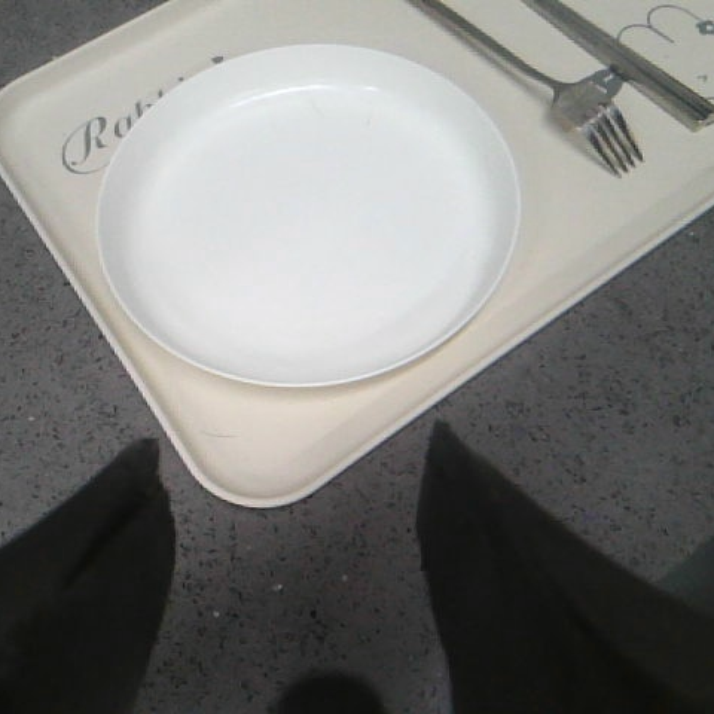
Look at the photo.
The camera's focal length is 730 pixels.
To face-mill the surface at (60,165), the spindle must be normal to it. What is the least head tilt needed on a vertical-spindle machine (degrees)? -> 1
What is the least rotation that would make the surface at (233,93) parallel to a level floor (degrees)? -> 43
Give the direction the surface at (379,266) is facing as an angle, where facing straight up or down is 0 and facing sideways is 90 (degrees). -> 1
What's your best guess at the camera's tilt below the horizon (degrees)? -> 63
